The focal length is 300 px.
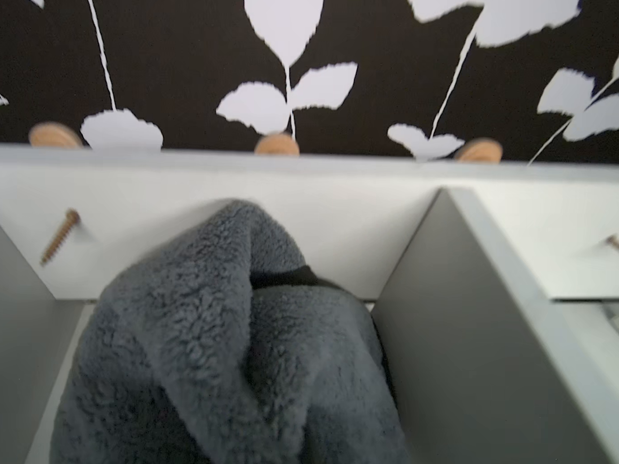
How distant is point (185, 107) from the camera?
1.138ft

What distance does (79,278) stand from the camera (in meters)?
0.13

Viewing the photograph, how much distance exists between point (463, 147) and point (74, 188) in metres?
0.48

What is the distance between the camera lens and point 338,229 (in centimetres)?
13.2

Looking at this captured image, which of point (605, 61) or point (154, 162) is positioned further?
point (605, 61)

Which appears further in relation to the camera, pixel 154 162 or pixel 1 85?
pixel 1 85

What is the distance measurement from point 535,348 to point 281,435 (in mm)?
69

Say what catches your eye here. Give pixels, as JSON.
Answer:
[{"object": "cloth", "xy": [218, 365]}]

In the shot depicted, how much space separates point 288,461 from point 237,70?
0.35m

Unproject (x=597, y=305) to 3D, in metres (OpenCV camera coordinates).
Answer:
(0.204, 0.050, 0.250)

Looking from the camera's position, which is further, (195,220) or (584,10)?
(584,10)

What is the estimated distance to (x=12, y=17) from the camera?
0.828ft

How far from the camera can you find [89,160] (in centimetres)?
9.7

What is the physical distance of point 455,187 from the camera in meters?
0.12

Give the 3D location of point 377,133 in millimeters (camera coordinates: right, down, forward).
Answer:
(88, -124, 424)

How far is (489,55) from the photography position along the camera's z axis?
37.6 centimetres

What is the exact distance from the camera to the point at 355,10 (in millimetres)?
314

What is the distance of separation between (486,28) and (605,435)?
1.283ft
